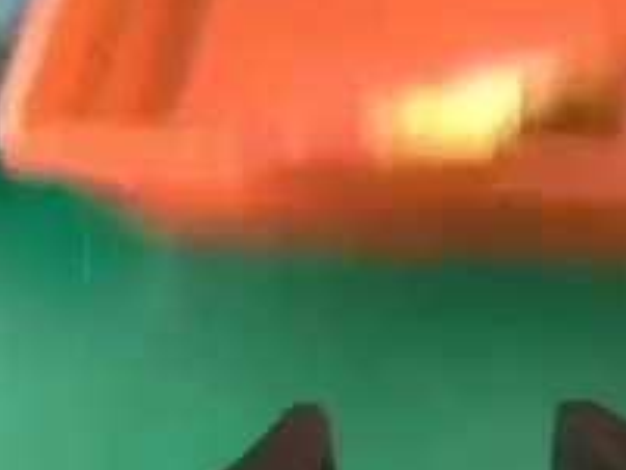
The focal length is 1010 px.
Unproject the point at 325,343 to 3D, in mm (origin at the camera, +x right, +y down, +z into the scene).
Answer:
(3, 26, 238)

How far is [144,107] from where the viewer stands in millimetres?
256

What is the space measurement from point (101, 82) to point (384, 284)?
0.268 feet

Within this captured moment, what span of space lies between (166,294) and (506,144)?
0.110 m

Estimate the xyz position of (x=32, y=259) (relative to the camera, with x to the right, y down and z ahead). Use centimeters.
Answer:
(-7.4, 0.7, 26.9)

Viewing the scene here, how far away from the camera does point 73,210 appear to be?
0.897 feet

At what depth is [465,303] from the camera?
0.767 feet

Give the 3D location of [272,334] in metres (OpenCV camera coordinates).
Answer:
(-0.010, 0.024, 0.242)

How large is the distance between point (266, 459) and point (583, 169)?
109mm

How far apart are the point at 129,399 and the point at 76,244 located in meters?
0.048

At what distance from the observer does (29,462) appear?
24.1cm

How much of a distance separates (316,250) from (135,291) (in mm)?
48

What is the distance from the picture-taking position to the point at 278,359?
9.40 inches

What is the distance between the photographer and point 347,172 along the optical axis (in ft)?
0.635

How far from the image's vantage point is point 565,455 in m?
0.098

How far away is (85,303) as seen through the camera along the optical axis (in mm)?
259

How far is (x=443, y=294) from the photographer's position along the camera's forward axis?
0.776 feet
